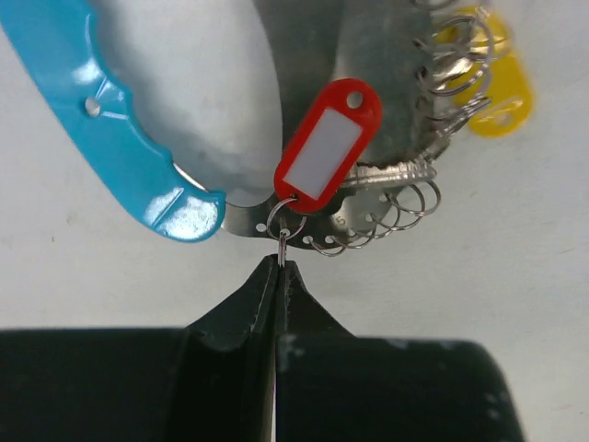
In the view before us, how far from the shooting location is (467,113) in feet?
0.420

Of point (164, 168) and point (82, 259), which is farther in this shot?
point (82, 259)

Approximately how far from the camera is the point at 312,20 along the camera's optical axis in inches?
4.61

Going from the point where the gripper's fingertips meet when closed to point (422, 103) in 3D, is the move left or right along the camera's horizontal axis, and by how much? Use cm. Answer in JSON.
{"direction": "right", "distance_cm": 5.1}

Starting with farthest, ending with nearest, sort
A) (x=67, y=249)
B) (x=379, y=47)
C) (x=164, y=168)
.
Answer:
1. (x=67, y=249)
2. (x=164, y=168)
3. (x=379, y=47)

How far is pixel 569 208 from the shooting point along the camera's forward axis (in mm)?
156

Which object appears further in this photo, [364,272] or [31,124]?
[364,272]

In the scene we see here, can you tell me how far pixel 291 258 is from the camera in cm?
17.6

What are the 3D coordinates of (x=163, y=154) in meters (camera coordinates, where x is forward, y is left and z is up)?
(0.138, 0.049, 0.027)

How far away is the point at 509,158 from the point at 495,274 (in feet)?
0.211

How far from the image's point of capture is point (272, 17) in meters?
0.117

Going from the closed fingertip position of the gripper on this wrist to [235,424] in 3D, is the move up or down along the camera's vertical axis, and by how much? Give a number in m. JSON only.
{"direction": "down", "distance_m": 0.017}

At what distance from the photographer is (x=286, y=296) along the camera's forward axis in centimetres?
10.1

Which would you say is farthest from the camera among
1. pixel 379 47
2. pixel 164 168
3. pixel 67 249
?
pixel 67 249

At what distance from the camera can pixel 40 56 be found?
4.70 inches

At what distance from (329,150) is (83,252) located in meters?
0.134

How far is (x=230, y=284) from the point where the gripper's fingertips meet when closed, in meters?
0.048

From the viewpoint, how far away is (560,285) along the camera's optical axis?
0.182 meters

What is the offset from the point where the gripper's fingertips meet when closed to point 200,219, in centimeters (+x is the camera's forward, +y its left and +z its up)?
(0.2, 3.4, 1.9)

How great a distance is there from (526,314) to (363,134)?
15.1cm

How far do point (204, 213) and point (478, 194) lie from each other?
11.6cm

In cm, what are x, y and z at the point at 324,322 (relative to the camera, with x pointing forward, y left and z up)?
(8.3, -0.7, -2.2)

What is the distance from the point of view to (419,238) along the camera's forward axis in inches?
6.59

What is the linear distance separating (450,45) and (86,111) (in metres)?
0.128

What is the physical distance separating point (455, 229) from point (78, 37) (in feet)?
0.537

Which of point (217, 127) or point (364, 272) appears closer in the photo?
point (217, 127)

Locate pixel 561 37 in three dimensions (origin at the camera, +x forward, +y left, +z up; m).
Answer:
(0.118, -0.089, 0.062)
